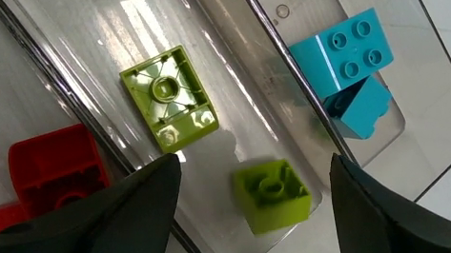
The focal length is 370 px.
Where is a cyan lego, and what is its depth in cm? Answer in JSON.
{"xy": [344, 53], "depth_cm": 19.2}
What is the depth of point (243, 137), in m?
0.218
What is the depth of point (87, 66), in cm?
18.7
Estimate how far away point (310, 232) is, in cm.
23.7
